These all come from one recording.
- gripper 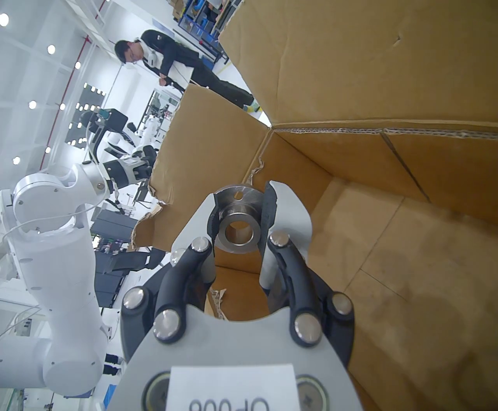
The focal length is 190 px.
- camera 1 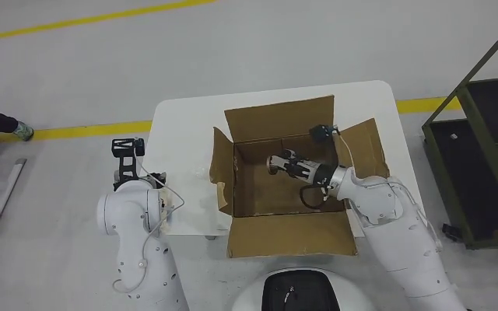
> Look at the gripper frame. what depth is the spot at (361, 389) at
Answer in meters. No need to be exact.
Around 0.19 m.
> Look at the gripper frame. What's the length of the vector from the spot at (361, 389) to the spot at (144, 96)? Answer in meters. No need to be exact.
Around 7.96 m.
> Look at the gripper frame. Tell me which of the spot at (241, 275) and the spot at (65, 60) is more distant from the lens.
The spot at (65, 60).
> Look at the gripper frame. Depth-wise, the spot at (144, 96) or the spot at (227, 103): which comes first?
The spot at (227, 103).
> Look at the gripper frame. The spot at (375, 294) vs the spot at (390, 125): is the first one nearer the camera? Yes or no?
No.
